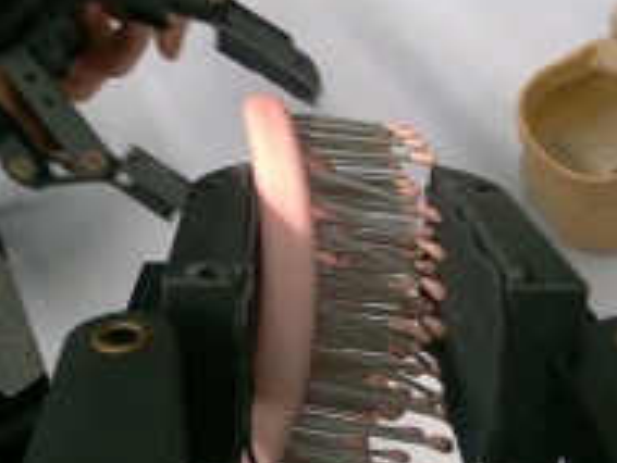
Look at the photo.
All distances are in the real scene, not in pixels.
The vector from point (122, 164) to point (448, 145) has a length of 21.8 cm.
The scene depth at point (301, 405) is 9.4 cm.
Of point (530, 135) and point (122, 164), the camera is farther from point (530, 135).
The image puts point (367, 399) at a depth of 9.9 cm.
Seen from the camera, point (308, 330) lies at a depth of 9.1 cm.
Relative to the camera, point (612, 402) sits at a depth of 6.4 cm.
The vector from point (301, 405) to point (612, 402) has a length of 4.1 cm.
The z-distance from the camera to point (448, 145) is 38.8 cm.
